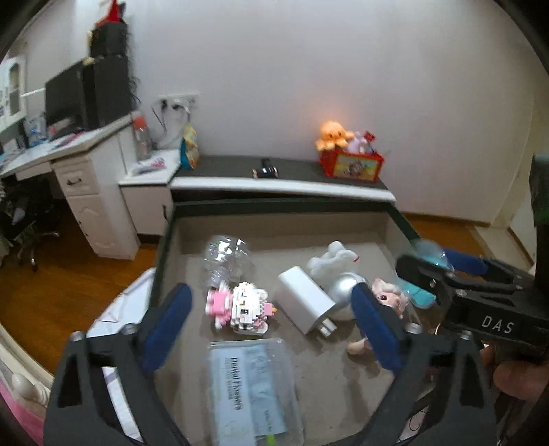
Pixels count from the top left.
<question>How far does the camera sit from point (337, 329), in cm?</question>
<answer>17.7 cm.</answer>
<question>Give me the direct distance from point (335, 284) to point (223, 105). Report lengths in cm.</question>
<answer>115.9 cm.</answer>
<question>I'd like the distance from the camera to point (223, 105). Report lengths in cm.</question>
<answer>102.5 cm.</answer>
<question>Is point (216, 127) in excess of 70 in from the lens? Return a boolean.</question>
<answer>False</answer>
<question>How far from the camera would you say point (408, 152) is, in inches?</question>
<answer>47.6 in.</answer>
